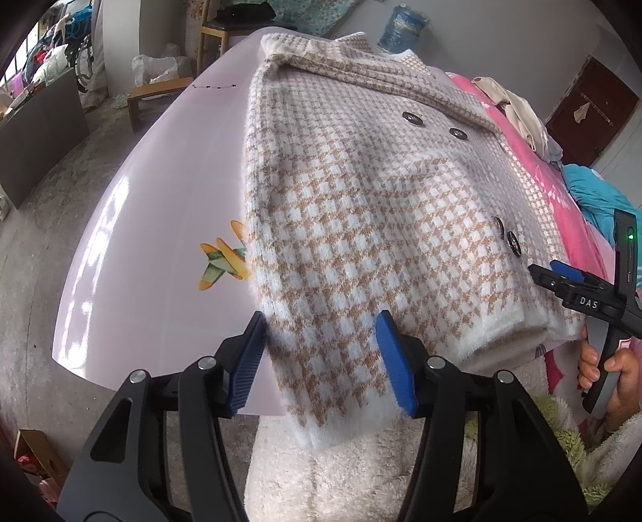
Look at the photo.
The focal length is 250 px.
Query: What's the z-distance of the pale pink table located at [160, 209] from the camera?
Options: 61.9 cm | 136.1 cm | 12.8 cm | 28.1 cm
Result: 12.8 cm
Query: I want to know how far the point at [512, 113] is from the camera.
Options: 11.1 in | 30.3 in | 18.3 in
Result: 18.3 in
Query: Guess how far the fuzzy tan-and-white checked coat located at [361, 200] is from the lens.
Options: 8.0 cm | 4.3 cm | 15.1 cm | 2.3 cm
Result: 15.1 cm
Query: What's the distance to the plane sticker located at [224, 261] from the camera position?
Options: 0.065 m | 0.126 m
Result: 0.126 m
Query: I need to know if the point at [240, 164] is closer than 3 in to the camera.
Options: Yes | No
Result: No
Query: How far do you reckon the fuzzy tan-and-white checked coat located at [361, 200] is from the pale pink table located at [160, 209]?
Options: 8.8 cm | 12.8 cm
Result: 12.8 cm
